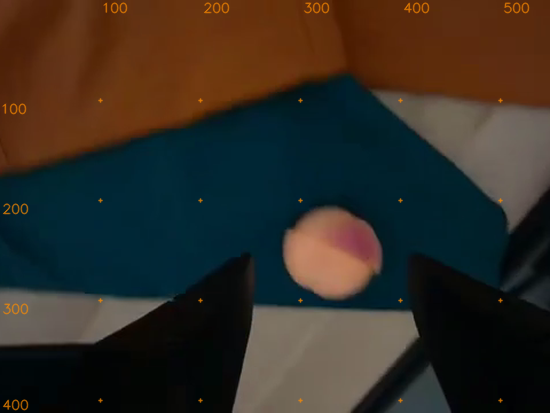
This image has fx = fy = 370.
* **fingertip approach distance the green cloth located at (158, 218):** 5 inches
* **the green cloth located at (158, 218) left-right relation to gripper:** Left
